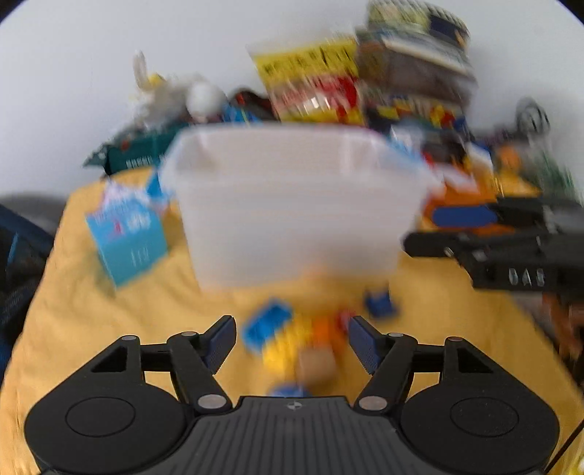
### Can you estimate how far the point at (237, 244) is from the point at (468, 238), in meters? Tell me briefly.
Best guess: 0.193 m.

### What is the distance between the camera and the point at (241, 59), in meters? Tell me briefly.
Roughly 0.569 m.

### what depth is the point at (91, 176) at
Give it in meters. Tell me briefly.
That's 0.621 m.

### Along the viewing direction, how far away is the point at (259, 304), in meters? Tell me briefly.
Somewhere near 0.278 m.

### How far off is the point at (468, 238) from whoever took this picture, in meters? Tell me briefly.
That's 0.140 m.

### Please give distance of the point at (259, 304) from the point at (133, 161). Give it in meters. Tell me briefly.
Just about 0.443 m.

